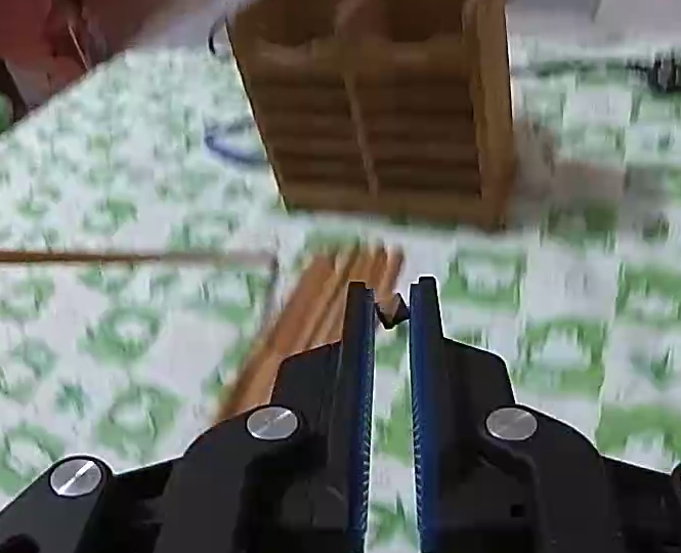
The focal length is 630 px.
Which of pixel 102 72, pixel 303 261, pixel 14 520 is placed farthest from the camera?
pixel 102 72

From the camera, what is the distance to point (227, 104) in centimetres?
55.5

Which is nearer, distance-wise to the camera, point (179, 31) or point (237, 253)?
point (237, 253)

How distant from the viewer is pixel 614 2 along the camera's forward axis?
587 millimetres

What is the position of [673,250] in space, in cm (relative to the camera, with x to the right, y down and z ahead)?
(17.6, -0.8, 30.4)

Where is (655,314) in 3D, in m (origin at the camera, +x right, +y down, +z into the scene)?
(0.150, 0.024, 0.278)

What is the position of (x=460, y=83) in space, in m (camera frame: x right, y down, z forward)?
(0.060, -0.096, 0.301)

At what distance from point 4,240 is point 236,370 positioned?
0.865 feet

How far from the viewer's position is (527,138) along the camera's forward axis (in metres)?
0.404

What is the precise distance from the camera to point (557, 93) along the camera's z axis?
449 mm

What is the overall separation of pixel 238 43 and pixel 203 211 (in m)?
0.134

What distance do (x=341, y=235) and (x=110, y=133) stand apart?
301mm

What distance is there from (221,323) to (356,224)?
0.343 feet

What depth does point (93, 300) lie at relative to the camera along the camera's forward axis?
0.381 metres

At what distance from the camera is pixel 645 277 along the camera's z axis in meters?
0.297

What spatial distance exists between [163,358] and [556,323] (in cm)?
20.5

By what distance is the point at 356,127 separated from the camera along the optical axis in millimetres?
345

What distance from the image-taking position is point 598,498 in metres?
0.068

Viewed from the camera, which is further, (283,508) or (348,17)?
(348,17)

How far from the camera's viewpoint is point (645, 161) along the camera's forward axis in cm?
36.5

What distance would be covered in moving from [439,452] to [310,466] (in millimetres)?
17

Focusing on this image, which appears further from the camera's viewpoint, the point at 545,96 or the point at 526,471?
the point at 545,96

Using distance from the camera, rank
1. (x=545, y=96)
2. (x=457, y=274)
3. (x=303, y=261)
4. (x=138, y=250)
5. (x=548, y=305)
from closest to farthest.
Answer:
(x=548, y=305) → (x=457, y=274) → (x=303, y=261) → (x=138, y=250) → (x=545, y=96)
